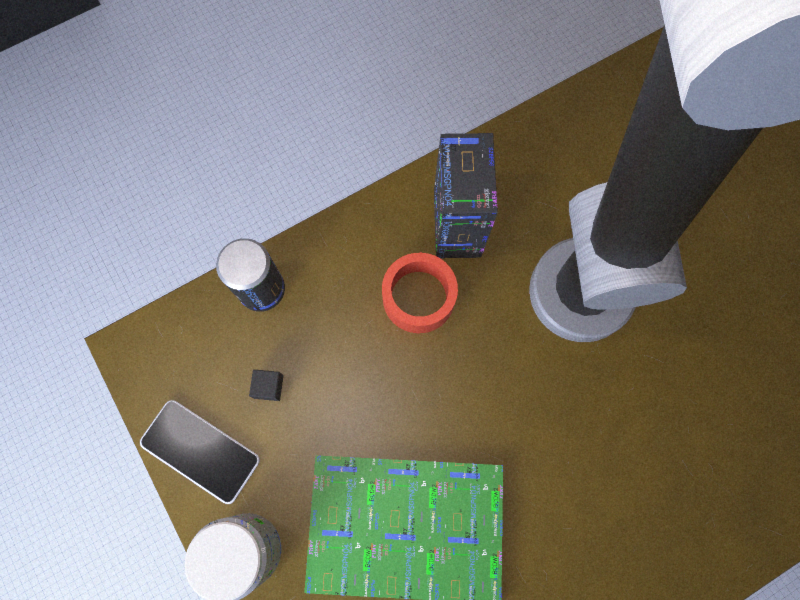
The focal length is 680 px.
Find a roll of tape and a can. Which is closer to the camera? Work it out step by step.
Roll of tape: pixel (426, 267), depth ~ 93.0 cm
Can: pixel (250, 274), depth ~ 82.6 cm
Comparison: 82.6 < 93.0
Closer to the camera: can
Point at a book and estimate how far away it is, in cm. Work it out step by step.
Location: (405, 529)
Opposite edges: (310, 524), (501, 534)
Size in pixels = sqrt((501 - 310)**2 + (534 - 524)**2) = 191 px
Real size ~ 24.2 cm
Depth = focal length * real size / size in pixels = 680 * 24.2 / 191 = 86.2 cm
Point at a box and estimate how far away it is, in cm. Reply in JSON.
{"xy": [464, 194], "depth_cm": 80.1}
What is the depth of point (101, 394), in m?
1.583
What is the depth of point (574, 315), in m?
0.903
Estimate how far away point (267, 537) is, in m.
0.793
